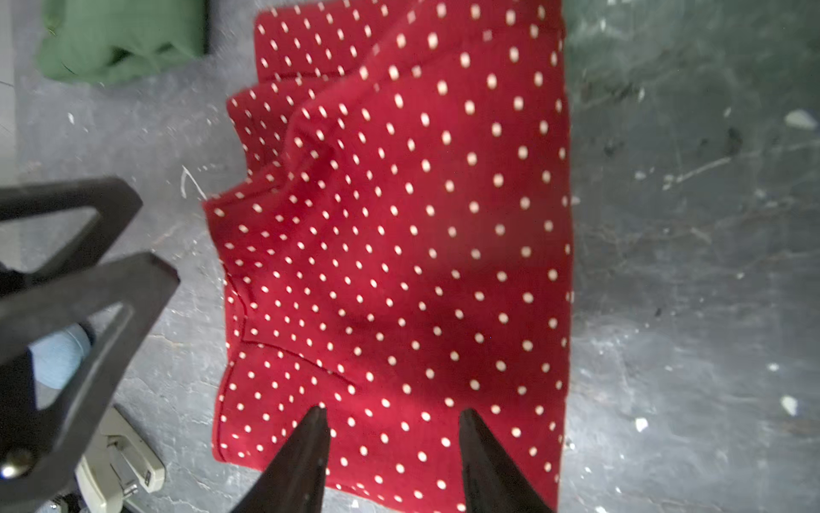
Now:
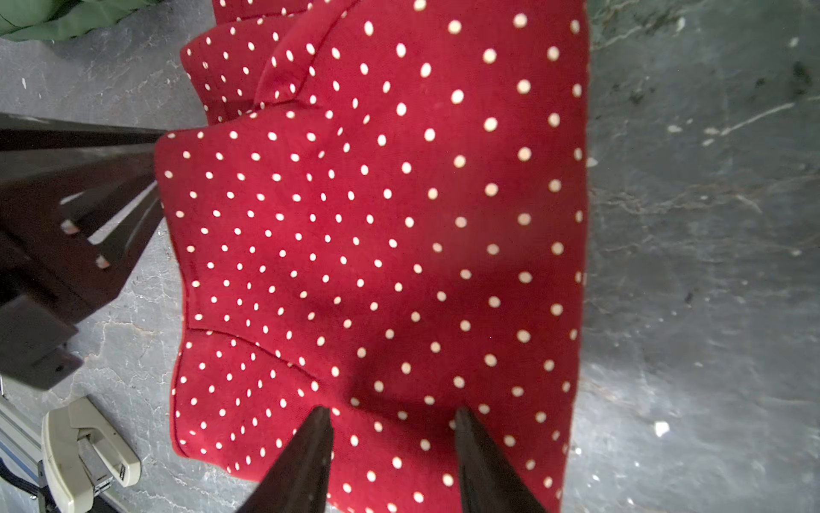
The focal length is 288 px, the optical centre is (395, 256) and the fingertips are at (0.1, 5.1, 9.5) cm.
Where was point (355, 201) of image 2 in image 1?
[385, 236]
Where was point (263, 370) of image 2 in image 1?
[305, 378]
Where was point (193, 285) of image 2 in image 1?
[251, 306]
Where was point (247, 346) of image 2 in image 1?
[292, 357]
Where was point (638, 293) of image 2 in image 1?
[617, 309]
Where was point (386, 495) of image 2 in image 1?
[413, 483]
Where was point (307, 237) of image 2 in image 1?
[342, 263]
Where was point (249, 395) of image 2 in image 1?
[291, 400]
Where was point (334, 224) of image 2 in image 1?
[365, 253]
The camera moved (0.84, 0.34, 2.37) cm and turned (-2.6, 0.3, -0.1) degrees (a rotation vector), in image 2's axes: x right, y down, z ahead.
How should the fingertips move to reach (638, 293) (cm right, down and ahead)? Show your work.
In image 1: (617, 309)
Lens distortion: small
Without the rotation = (617, 309) rotated by (2.6, -0.3, 0.1) degrees = (613, 296)
Shift in x = 613 - 638 = -25 px
Pixels from centre = 613 - 395 = 218 px
Depth = (focal length * move right - pixels from centre * move ahead) / shift = (288 * 0.84 - 218 * 2.37) / (-25) = (241.92 - 516.66) / (-25) = -274.74 / (-25) = 11.0 cm
Right of the camera = (x - centre x) * depth / focal length = (638 - 395) * 11.0 / 288 = 9.3 cm
Down from the camera = (y - centre y) * depth / focal length = (293 - 256) * 11.0 / 288 = 1.4 cm
From the fingertips = (right, down, depth) - fingertips = (9.3, 1.4, 11.0) - (0.1, 5.1, 9.5) = (9.2, -3.7, 1.5) cm
Between the fingers? no
